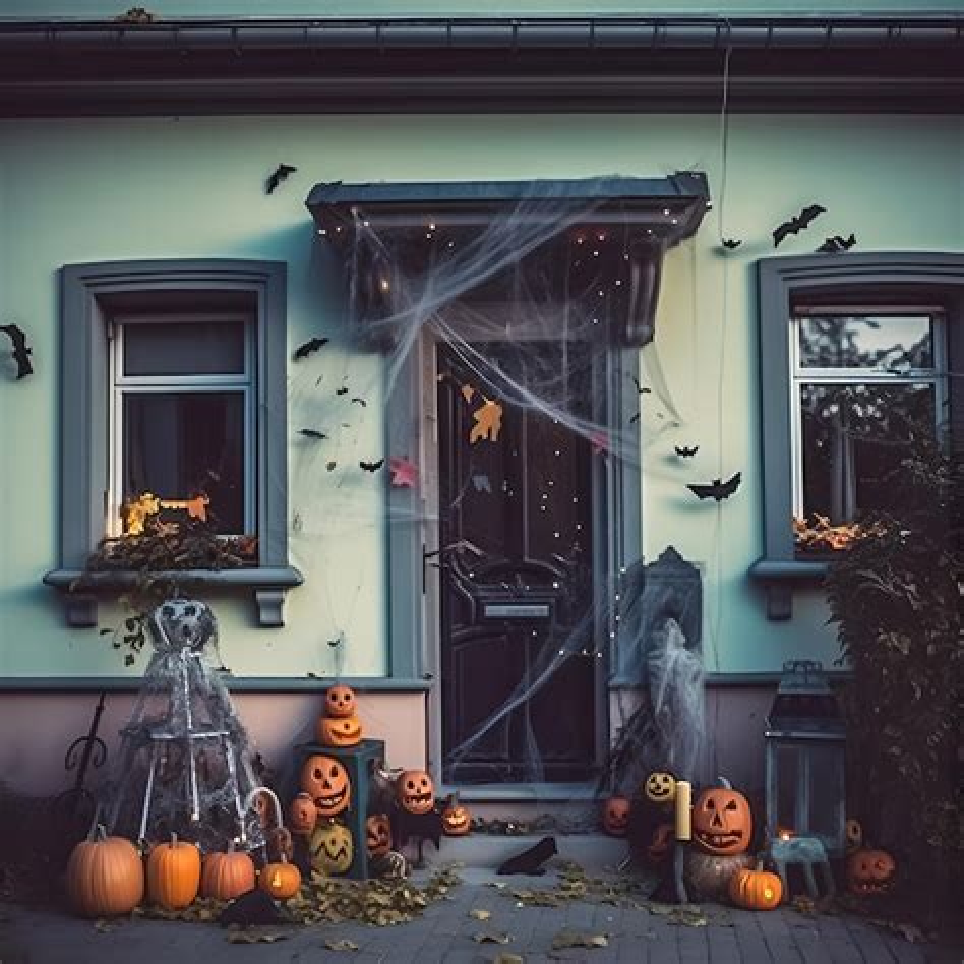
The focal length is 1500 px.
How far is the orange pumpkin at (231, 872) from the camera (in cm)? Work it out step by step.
Endpoints: (201, 875), (256, 875)
Physical span ≈ 24.9 cm
Span in pixels = 256 - 201 = 55 px
Distance from the camera = focal length * physical span / span in pixels = 1500 * 24.9 / 55 = 679.1 cm
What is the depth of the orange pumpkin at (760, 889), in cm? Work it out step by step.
Endpoints: (728, 889), (784, 889)
Physical span ≈ 24.6 cm
Span in pixels = 784 - 728 = 56 px
Distance from the camera = focal length * physical span / span in pixels = 1500 * 24.6 / 56 = 658.9 cm
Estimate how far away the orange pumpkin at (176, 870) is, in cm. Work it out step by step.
Endpoints: (174, 838), (174, 911)
Physical span ≈ 32.6 cm
Span in pixels = 911 - 838 = 73 px
Distance from the camera = focal length * physical span / span in pixels = 1500 * 32.6 / 73 = 669.9 cm
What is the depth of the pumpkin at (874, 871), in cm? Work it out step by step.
Endpoints: (846, 871), (895, 871)
Physical span ≈ 22.1 cm
Span in pixels = 895 - 846 = 49 px
Distance from the camera = focal length * physical span / span in pixels = 1500 * 22.1 / 49 = 676.5 cm
